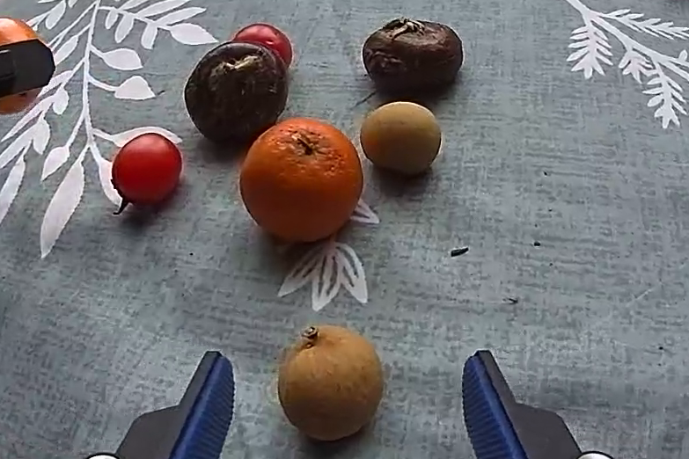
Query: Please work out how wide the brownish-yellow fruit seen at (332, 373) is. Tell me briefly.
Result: The brownish-yellow fruit seen at (332, 373): about 2.5 centimetres.
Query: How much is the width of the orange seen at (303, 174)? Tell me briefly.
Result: Around 3.7 centimetres, I'd say.
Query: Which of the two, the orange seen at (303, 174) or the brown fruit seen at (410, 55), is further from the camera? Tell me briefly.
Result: The brown fruit is more distant.
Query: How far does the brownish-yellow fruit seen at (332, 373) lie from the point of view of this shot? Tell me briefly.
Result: That's 12.3 centimetres.
